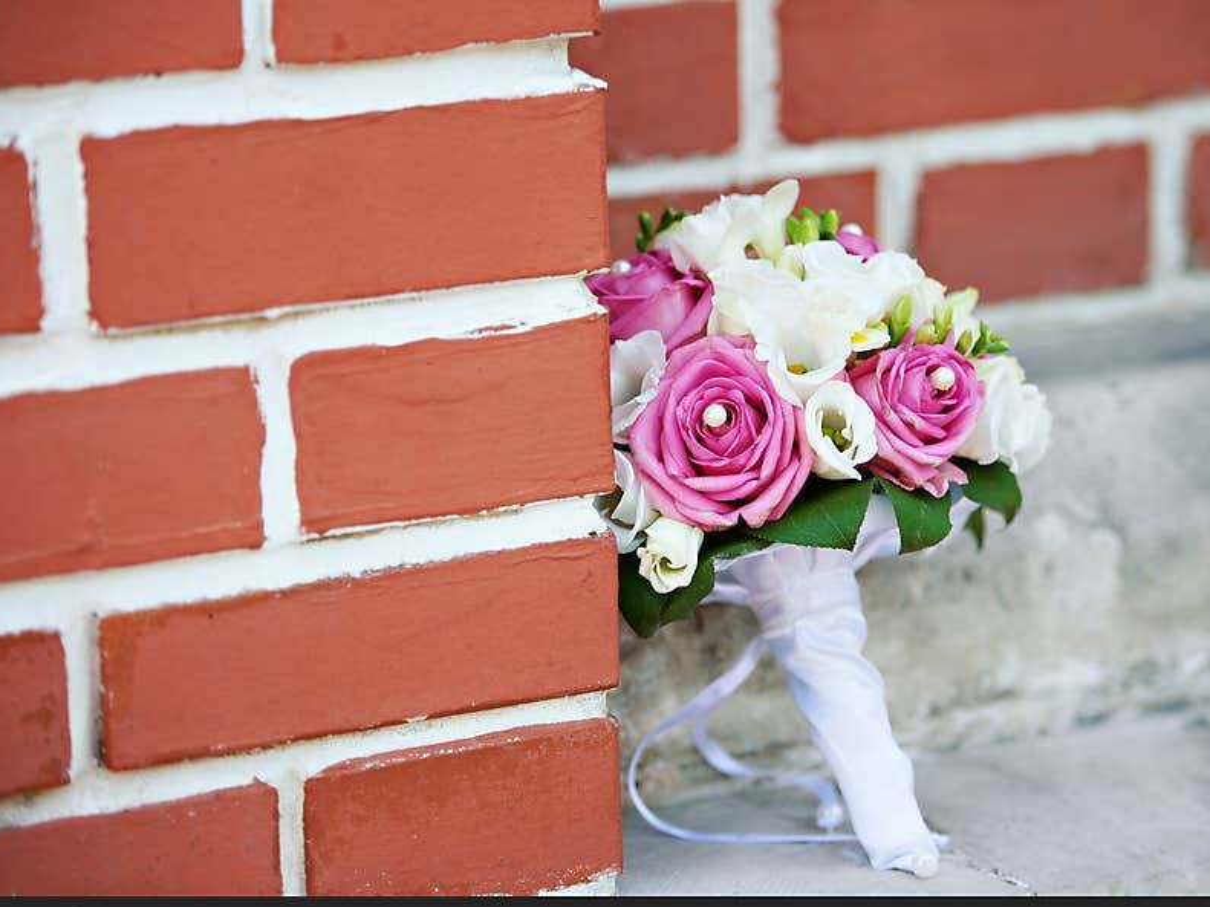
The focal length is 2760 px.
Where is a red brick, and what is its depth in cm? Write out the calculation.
Position in the image: (344, 207)
Edges: (92, 234), (601, 175)
Size in the image = √((601 - 92)² + (234 - 175)²) = 512 px
Actual size ≈ 18.7 cm
Distance from the camera = focal length × actual size / size in the image = 2760 × 18.7 / 512 = 100.8 cm
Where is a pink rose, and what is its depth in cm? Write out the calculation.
Position in the image: (719, 439)
Edges: (698, 341), (736, 522)
Size in the image = √((736 - 698)² + (522 - 341)²) = 185 px
Actual size ≈ 7.5 cm
Distance from the camera = focal length × actual size / size in the image = 2760 × 7.5 / 185 = 111.9 cm
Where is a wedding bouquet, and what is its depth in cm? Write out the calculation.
Position in the image: (802, 450)
Edges: (753, 199), (887, 866)
Size in the image = √((887 - 753)² + (866 - 199)²) = 680 px
Actual size ≈ 28.1 cm
Distance from the camera = focal length × actual size / size in the image = 2760 × 28.1 / 680 = 114.1 cm
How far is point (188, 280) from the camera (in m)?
0.989
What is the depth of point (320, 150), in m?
0.998
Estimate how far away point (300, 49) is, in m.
0.989
